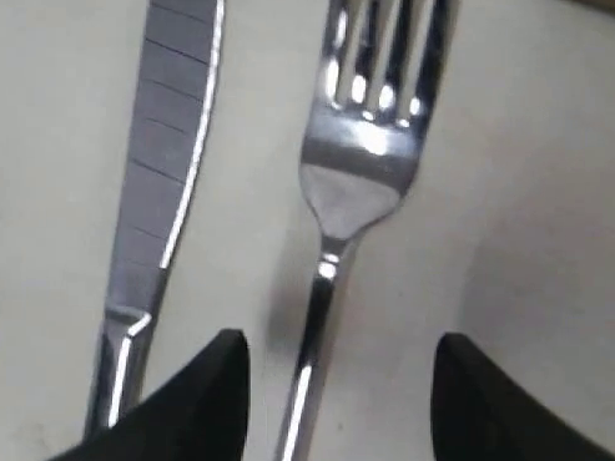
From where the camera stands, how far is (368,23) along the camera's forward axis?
128mm

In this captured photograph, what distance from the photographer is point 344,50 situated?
0.426 feet

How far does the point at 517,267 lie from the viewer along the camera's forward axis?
132 millimetres

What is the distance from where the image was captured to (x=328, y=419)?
14.4 cm

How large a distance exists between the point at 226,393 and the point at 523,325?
0.225 ft

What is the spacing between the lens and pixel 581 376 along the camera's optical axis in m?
0.132

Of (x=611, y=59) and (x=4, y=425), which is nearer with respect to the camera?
(x=611, y=59)

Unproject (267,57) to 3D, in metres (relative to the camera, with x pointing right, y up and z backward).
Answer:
(-0.009, 0.038, -0.135)

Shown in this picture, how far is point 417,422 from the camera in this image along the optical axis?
0.140 meters

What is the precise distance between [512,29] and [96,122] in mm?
95

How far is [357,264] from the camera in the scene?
0.138m

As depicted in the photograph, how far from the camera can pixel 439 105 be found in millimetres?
130

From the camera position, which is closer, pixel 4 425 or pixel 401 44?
pixel 401 44

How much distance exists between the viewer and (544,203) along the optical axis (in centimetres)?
12.9

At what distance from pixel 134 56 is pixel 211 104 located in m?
0.022

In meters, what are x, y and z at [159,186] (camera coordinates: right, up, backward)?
(-0.034, 0.010, -0.144)

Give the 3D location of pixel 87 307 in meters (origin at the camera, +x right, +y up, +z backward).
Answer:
(-0.053, -0.019, -0.152)

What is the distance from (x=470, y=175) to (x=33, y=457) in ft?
0.423

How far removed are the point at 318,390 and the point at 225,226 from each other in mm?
44
